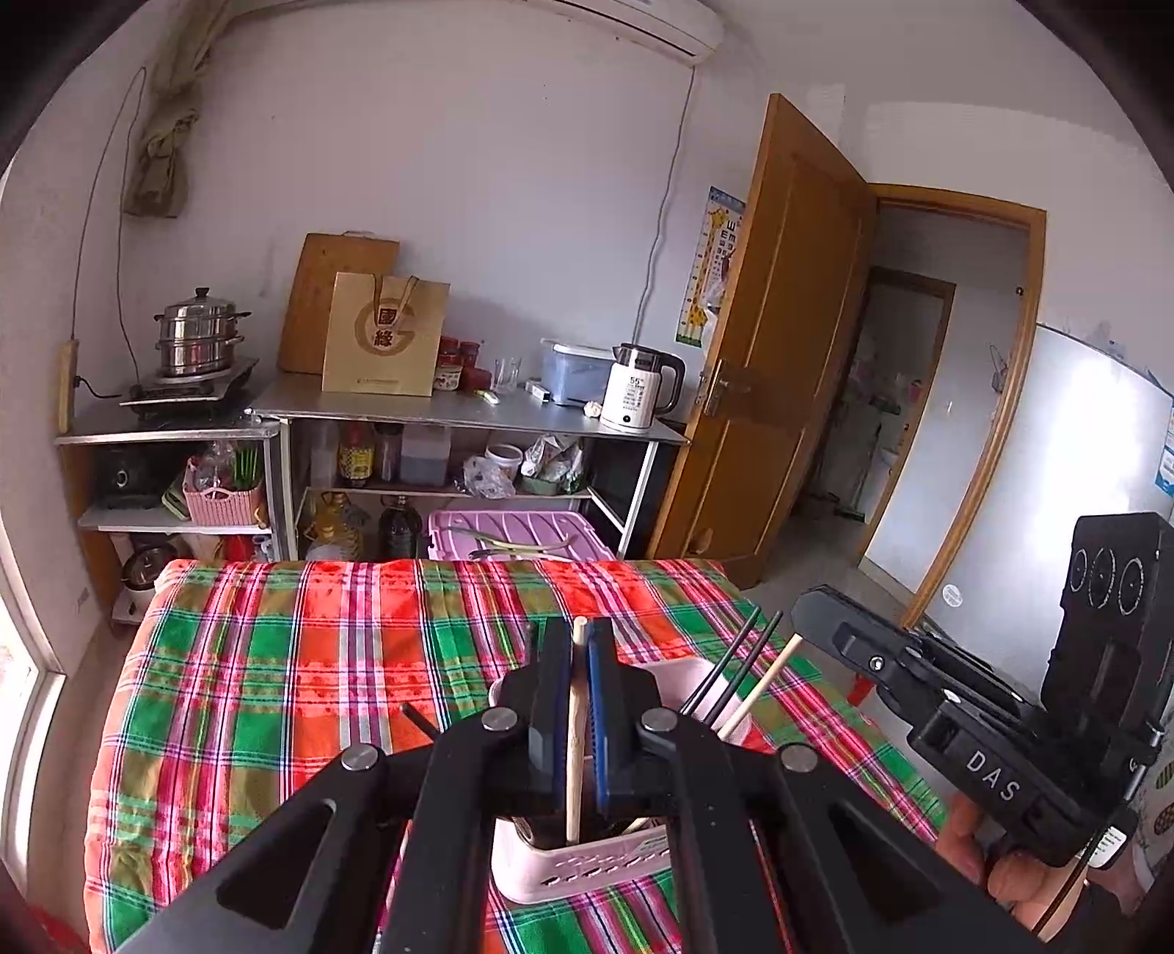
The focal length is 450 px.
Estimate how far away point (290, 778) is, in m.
0.240
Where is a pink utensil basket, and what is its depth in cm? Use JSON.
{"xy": [532, 875], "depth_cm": 19.4}
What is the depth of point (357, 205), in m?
1.010
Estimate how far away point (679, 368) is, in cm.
121.4
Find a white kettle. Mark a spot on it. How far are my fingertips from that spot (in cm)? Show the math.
Where the fingertips would meet: at (581, 631), depth ≈ 13.1 cm
White kettle: at (633, 382), depth ≈ 118.5 cm
Forward = object depth - fingertip depth = 118.5 - 13.1 = 105.4 cm
Right of the fingertips ≈ 14.0 cm
Down from the fingertips ≈ -39.0 cm
Distance = sqrt(forward^2 + right^2 + down^2) = sqrt(105.4^2 + 14.0^2 + (-39.0)^2) = 113.3 cm
